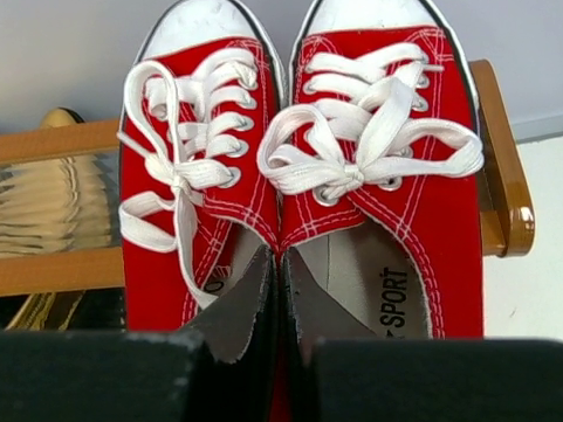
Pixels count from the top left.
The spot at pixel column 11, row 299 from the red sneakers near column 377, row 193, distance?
10.6 in
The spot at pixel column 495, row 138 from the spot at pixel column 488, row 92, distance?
1.2 in
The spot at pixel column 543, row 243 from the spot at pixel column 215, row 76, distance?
17.6 in
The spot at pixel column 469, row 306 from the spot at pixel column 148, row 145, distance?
5.3 in
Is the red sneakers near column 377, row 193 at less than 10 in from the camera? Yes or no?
yes
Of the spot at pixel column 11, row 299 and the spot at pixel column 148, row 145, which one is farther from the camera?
the spot at pixel column 11, row 299
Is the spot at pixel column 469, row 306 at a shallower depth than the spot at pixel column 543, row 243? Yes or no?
yes
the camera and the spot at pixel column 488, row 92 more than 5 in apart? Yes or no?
yes
